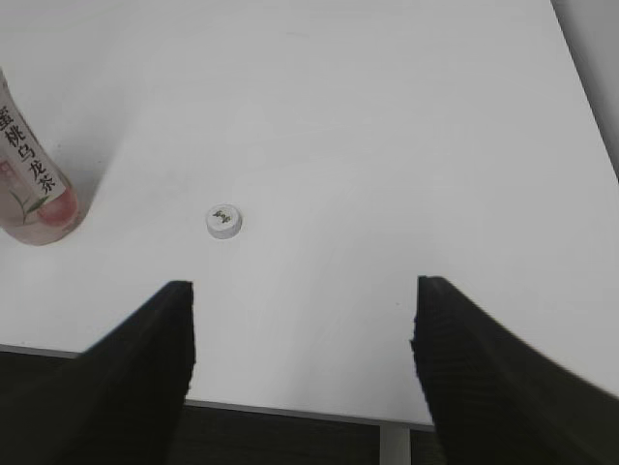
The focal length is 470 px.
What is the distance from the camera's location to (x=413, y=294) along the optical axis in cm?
38.8

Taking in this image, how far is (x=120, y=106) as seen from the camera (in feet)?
1.710

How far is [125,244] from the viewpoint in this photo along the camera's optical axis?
41.4 centimetres

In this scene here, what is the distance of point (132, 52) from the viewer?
0.580 meters

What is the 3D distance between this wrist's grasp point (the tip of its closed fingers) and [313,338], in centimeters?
25.3

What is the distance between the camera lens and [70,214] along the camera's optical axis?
405mm

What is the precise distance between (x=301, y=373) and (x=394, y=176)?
21.2cm

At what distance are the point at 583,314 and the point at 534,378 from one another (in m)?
0.359

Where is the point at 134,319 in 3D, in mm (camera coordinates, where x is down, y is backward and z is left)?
(21, -96, 35)

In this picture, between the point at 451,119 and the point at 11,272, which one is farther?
the point at 451,119

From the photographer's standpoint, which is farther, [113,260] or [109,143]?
[109,143]

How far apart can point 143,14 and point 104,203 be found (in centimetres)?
32.0

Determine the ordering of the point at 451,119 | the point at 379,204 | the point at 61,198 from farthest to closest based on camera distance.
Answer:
the point at 451,119, the point at 379,204, the point at 61,198

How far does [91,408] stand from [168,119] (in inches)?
18.73

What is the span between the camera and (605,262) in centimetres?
41.1

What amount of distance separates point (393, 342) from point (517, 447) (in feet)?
0.999

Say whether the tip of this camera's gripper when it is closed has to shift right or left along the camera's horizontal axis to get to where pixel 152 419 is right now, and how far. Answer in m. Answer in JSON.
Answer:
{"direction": "left", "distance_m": 0.029}

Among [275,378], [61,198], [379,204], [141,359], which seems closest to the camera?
[141,359]

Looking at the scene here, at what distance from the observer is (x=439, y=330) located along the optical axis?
10.2cm

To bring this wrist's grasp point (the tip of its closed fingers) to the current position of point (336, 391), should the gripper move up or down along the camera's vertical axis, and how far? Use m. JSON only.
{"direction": "down", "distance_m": 0.101}

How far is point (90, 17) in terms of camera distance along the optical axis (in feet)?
2.043

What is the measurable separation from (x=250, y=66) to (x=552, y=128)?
347 mm

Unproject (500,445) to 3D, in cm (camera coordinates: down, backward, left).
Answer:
(3.6, -7.4, -2.9)

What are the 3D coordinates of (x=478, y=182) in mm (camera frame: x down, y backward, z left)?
(-31, -463, -162)

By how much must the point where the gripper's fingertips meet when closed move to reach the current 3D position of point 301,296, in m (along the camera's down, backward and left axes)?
(0.041, -0.264, 0.007)

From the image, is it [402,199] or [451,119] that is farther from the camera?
[451,119]

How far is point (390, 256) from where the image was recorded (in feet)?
1.346
